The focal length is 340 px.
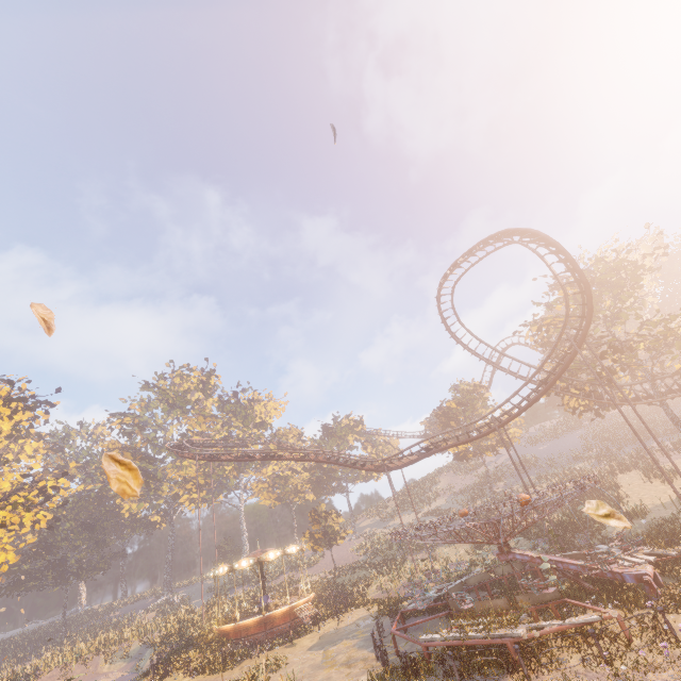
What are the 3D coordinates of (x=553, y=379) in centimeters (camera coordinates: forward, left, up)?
(2422, -1517, -276)

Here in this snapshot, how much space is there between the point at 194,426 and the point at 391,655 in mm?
56914

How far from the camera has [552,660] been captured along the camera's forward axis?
9.62 meters

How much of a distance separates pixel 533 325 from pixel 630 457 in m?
21.4

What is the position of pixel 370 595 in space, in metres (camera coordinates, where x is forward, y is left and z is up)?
(27.88, -2.48, -20.86)

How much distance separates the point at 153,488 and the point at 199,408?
1643cm

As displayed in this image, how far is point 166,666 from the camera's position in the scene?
20281 mm

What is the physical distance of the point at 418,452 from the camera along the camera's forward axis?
1138 inches

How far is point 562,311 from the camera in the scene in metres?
79.3

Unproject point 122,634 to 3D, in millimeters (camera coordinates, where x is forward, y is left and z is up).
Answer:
(34250, 21888, -29594)

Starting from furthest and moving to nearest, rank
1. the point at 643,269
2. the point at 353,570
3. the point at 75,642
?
1. the point at 75,642
2. the point at 353,570
3. the point at 643,269

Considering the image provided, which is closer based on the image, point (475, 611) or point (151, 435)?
point (475, 611)

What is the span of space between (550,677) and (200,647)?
2383cm

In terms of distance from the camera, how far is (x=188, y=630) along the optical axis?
30.6 metres

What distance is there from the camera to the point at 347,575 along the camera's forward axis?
3672cm

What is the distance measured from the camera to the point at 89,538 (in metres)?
52.2

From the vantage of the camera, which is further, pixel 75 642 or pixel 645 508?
pixel 75 642

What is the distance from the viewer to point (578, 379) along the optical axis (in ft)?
103

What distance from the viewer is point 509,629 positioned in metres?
10.4

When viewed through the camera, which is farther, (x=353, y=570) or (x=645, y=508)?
(x=353, y=570)

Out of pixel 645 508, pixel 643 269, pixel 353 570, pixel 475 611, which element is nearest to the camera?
pixel 475 611

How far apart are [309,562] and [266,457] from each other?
880 inches

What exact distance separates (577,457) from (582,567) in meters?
40.9
